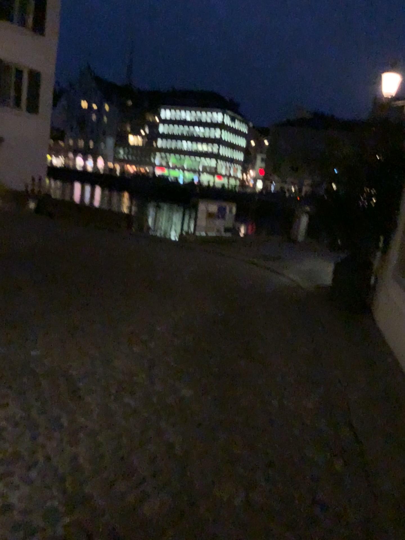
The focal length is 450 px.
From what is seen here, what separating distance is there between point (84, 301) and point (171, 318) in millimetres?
985

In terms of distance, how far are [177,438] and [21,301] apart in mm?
2759

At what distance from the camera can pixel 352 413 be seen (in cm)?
318

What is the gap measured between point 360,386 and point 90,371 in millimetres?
2181

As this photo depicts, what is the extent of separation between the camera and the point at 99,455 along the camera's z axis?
2215 millimetres

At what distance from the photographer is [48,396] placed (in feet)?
8.97

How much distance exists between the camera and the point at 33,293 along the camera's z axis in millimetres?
4977

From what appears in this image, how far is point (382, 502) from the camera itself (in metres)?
2.23

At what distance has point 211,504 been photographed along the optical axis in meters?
1.99

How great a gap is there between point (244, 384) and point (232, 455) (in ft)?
3.37

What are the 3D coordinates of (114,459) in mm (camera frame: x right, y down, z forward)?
(-428, 954, 2199)

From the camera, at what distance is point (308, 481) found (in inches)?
90.0

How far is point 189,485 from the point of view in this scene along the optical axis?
2.10 m

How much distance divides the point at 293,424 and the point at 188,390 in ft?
2.43

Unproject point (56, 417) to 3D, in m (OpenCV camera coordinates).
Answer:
(-0.80, 0.85, 2.51)

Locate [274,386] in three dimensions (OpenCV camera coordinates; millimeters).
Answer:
(556, 935, 3461)

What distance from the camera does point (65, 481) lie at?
78.6 inches
